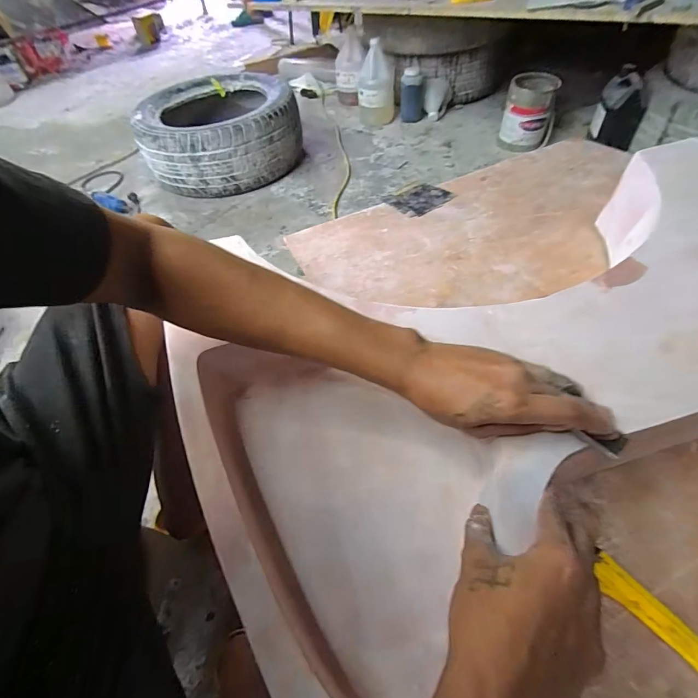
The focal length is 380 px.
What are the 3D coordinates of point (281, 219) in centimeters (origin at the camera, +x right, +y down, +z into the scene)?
(-22.4, -43.0, 125.7)

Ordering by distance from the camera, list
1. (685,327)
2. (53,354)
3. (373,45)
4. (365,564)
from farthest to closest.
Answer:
(373,45), (53,354), (685,327), (365,564)

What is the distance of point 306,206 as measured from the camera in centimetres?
129.0

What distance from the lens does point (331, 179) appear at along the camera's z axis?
1.44 metres

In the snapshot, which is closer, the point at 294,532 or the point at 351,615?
the point at 351,615

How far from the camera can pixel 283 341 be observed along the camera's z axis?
31.8 cm

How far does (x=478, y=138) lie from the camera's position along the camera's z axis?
4.996 ft

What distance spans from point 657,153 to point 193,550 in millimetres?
965

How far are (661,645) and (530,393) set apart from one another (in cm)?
26.0

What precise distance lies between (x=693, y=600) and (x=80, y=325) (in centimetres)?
69.2

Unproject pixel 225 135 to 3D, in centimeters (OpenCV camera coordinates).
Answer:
(-40.4, -69.5, 123.3)

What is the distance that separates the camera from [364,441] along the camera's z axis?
0.41 metres

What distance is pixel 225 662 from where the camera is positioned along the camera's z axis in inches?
19.61

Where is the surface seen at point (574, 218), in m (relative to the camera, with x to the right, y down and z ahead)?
(0.434, -0.251, 0.729)

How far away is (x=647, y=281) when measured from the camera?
1.370 feet

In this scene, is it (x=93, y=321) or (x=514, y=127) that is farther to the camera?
(x=514, y=127)

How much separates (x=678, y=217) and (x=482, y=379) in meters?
0.42

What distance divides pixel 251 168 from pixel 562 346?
1256 millimetres

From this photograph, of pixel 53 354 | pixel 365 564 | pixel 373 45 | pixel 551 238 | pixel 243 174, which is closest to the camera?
pixel 365 564

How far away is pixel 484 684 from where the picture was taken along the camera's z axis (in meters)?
0.18

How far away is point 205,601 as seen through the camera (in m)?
0.59

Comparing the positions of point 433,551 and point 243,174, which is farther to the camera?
point 243,174

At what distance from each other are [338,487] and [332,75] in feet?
6.82
